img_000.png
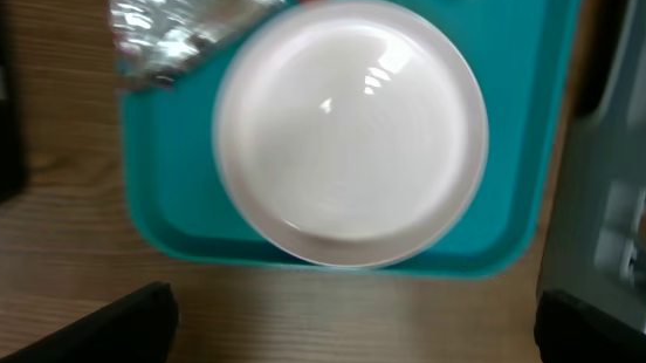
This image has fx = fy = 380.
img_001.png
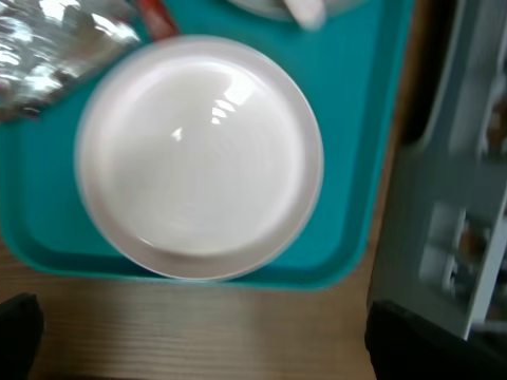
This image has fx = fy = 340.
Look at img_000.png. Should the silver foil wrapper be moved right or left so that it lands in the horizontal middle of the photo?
Right
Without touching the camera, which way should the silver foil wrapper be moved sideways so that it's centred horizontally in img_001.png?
Right
